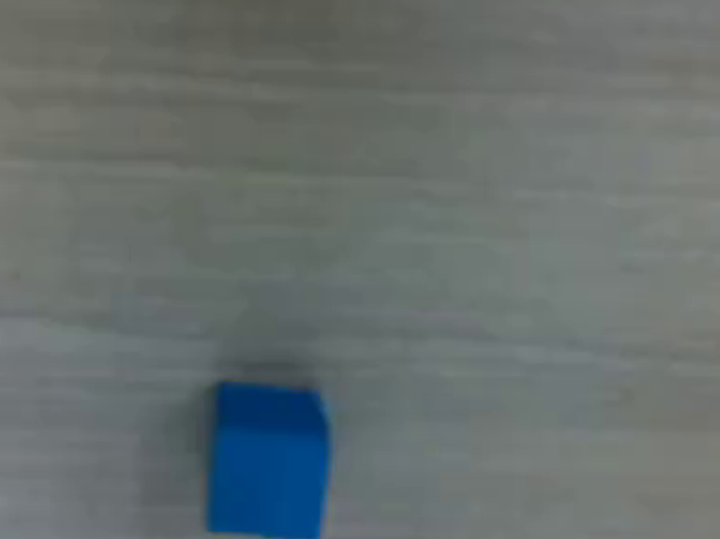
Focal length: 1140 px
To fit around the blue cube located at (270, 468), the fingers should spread 2.6 cm.
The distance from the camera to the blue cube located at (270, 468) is 24.9 cm.
